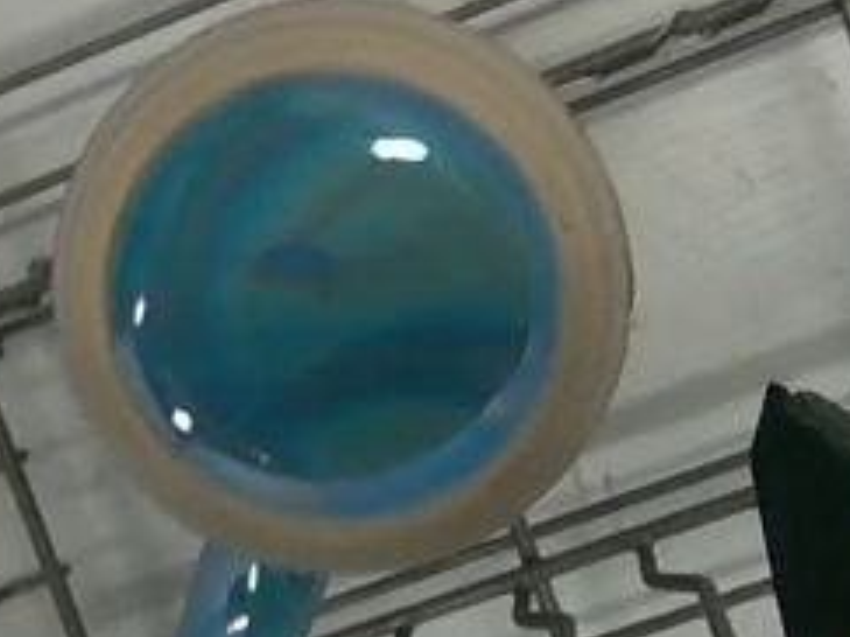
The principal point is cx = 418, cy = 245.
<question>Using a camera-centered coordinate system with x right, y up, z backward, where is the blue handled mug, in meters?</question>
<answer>[-0.010, -0.006, -0.192]</answer>
